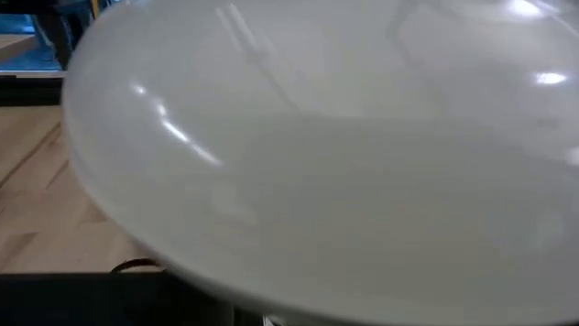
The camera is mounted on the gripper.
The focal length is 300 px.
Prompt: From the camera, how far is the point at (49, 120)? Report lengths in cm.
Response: 37.8 cm

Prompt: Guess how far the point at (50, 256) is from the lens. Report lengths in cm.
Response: 20.8 cm

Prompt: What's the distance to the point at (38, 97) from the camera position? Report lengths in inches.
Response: 16.8 in

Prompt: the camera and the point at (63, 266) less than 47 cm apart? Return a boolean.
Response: true

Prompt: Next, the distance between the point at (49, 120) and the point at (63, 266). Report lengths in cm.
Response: 26.4 cm

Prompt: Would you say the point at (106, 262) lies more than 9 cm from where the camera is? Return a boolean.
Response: true

